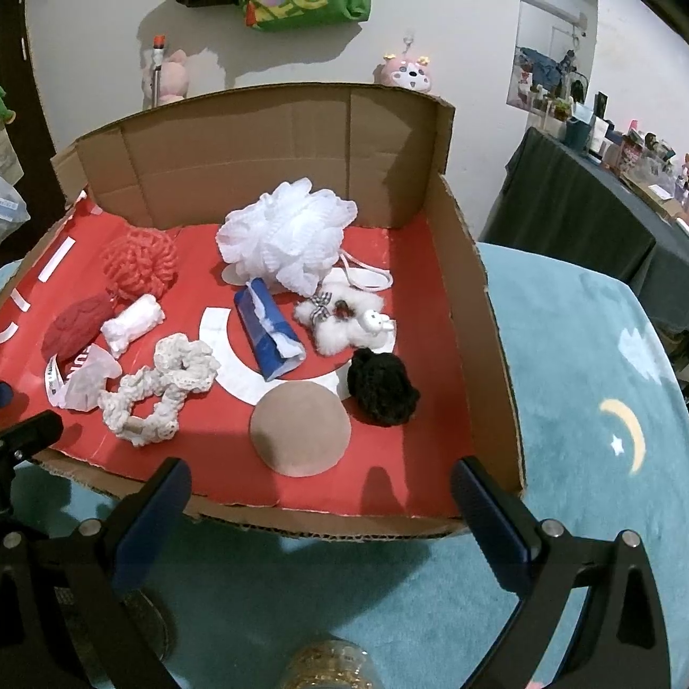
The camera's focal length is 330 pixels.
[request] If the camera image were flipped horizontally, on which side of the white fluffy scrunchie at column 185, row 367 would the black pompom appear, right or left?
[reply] Left
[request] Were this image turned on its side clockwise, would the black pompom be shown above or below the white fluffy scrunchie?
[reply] Below
